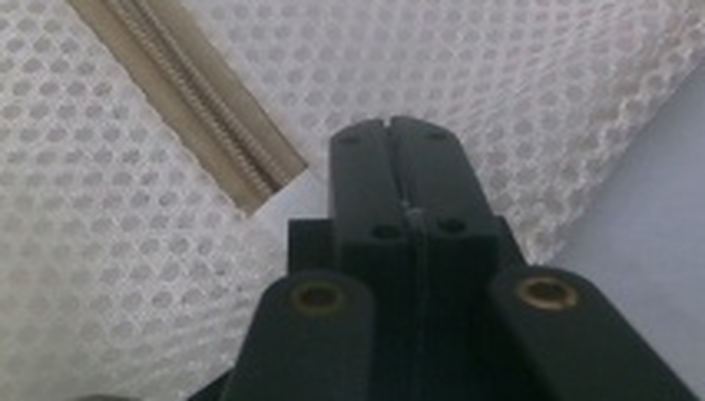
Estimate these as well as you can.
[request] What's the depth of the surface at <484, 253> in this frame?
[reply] That's 7.4 cm.
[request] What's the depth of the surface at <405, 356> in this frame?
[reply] That's 7.8 cm.
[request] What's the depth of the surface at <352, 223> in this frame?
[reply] That's 7.6 cm.
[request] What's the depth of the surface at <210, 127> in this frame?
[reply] That's 10.5 cm.
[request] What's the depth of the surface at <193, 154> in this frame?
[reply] That's 10.0 cm.
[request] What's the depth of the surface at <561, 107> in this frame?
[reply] That's 9.9 cm.
